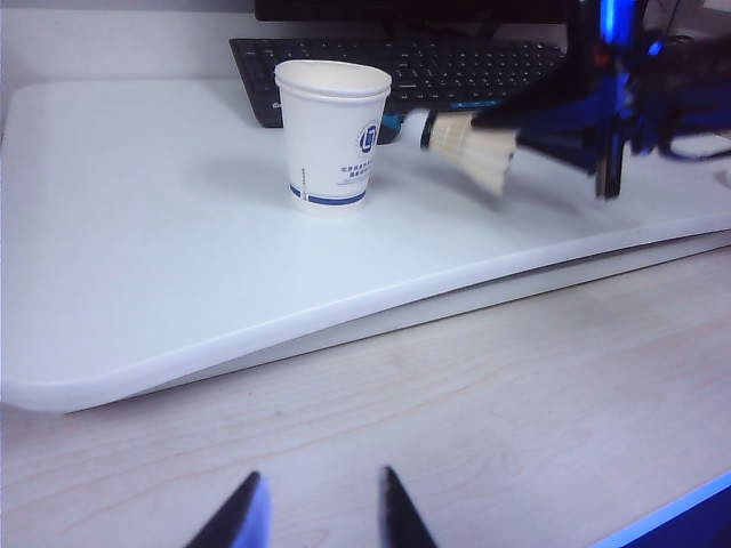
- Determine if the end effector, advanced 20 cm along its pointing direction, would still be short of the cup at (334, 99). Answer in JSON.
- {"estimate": true}
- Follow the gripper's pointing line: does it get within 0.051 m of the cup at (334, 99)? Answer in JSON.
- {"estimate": true}
